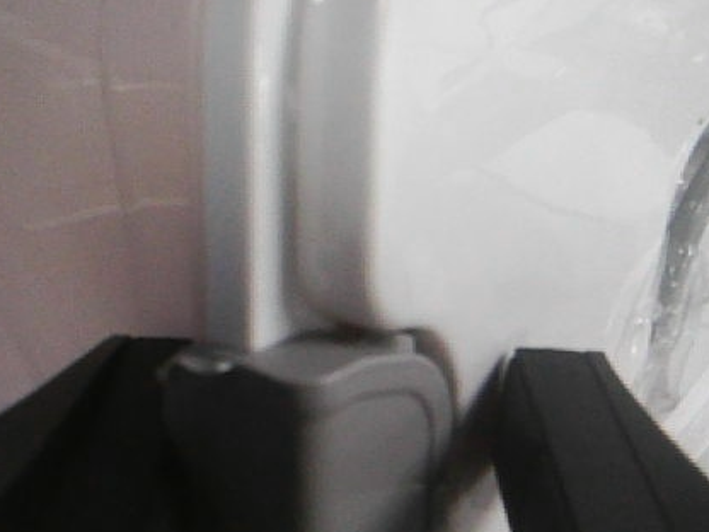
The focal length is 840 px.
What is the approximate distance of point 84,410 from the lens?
8.9cm

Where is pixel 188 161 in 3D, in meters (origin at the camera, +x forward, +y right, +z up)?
(0.091, -0.018, 0.011)

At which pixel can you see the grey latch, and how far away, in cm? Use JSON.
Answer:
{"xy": [312, 481], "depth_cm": 8.5}

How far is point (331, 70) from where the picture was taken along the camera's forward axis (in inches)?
3.36

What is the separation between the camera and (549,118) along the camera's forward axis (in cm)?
11.2

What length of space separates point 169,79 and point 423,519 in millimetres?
61

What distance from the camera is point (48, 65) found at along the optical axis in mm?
104

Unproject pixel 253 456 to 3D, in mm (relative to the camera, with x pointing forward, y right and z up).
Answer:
(87, -10, -19)

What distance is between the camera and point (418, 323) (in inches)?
3.96

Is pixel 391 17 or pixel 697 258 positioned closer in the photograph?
pixel 391 17

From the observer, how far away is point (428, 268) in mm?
100

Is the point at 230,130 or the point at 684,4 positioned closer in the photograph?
the point at 230,130

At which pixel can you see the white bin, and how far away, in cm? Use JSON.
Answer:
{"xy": [498, 104], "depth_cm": 10.3}

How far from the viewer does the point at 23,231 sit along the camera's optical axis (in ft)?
0.380

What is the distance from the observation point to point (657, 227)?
0.151m

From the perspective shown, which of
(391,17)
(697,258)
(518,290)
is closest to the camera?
(391,17)

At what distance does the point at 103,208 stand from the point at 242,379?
0.112 feet
